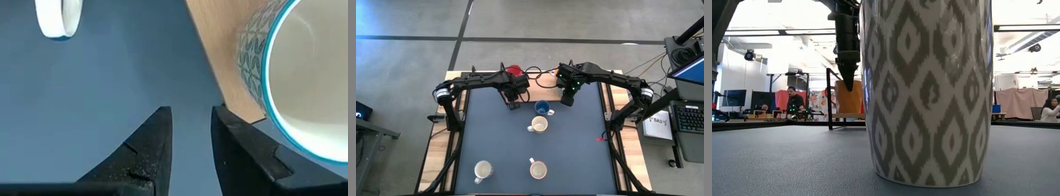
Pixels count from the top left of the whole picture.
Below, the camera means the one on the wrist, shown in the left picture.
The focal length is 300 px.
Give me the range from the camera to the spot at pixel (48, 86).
About 28.3 centimetres from the camera.
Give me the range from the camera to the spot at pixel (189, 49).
About 27.9 centimetres from the camera.
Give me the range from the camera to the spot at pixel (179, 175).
About 30.5 centimetres from the camera.
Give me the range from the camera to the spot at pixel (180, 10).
About 27.1 centimetres from the camera.
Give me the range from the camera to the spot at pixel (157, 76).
About 28.4 centimetres from the camera.
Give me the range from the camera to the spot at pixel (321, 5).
About 18.8 centimetres from the camera.
